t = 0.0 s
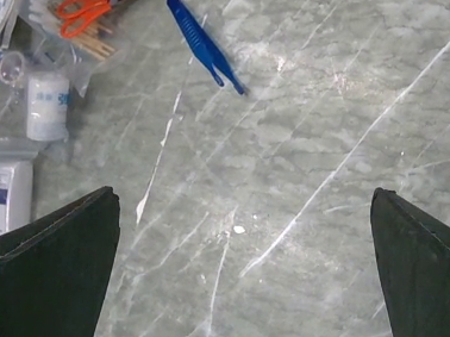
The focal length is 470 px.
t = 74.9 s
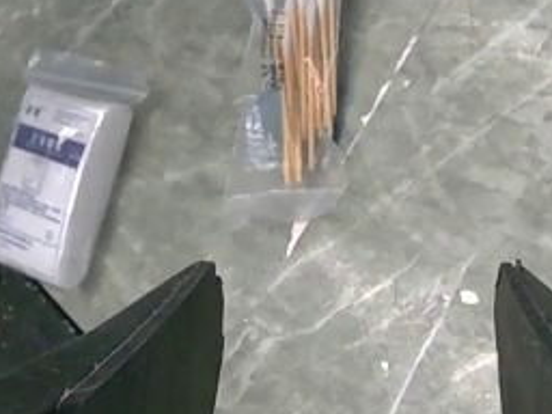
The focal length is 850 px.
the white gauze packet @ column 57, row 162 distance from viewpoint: 43.1 centimetres
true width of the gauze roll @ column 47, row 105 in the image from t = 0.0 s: 3.2 centimetres
